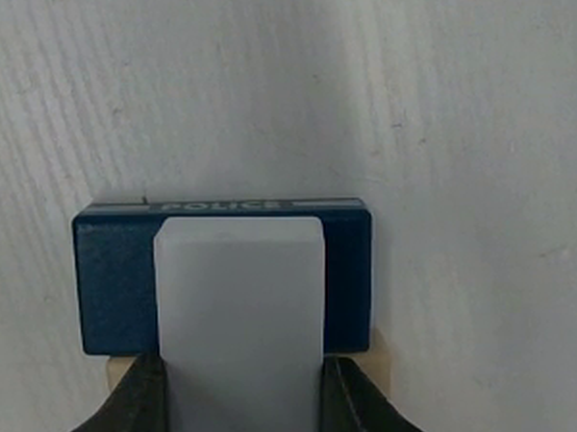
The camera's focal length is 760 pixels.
Depth reading at the tan block seen at (381, 361)? Report lengths in centimetres. Round it. Write numbers in words.
Answer:
Sixteen centimetres.
Hey, which is nearer the camera, the point at (237, 229) or the point at (499, 194)?
Answer:
The point at (237, 229).
What distance is the slab seen at (241, 310) from the camera at? Report lengths in centimetres. Round it. Write numbers in words.
Answer:
Fourteen centimetres.
Distance of the tan block seen at (381, 361) relative to the blue block seen at (120, 281)? Report lengths in centimetres. Round it. Write numbers in words.
Answer:
Six centimetres.
Please tell me the depth of the blue block seen at (120, 281) as seen from the camera. Report lengths in centimetres. Round it. Write numbers in words.
Answer:
Fifteen centimetres.
Depth estimate for the point at (122, 312), please. Report lengths in centimetres. Round it. Write numbers in words.
Answer:
Fifteen centimetres.
